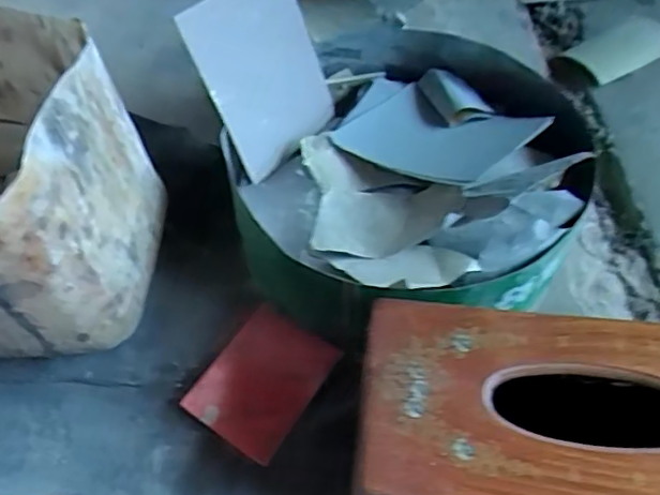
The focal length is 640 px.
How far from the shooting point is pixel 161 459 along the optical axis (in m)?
0.44

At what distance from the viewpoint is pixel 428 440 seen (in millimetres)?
349

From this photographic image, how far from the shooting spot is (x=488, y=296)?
1.381ft

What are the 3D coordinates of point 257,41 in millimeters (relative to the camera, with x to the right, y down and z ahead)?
(-56, -160, 497)

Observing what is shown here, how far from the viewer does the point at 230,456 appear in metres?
0.44

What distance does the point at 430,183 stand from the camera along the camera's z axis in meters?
0.48

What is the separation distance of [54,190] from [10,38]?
0.556 feet

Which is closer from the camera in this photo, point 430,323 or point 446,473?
point 446,473

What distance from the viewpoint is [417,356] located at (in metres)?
0.38

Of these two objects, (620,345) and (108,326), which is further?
(108,326)

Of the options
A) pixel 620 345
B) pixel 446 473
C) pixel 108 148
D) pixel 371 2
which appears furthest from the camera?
pixel 371 2

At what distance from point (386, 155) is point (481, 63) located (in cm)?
12.2

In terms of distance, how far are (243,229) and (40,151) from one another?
0.531 ft

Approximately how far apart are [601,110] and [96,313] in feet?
1.67

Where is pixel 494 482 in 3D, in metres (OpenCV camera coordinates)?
(0.086, 0.123, 0.336)

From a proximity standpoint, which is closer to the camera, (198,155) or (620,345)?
(620,345)

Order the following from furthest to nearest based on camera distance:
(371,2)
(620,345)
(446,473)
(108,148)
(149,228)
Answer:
1. (371,2)
2. (149,228)
3. (108,148)
4. (620,345)
5. (446,473)

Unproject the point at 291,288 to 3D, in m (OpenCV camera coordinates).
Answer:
(-0.028, 0.030, 0.473)

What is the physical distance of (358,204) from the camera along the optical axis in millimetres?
487

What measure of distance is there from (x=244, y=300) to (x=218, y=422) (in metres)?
0.10

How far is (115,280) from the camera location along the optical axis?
1.419 feet

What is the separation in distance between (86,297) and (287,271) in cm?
13.6

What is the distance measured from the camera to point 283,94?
52.9cm
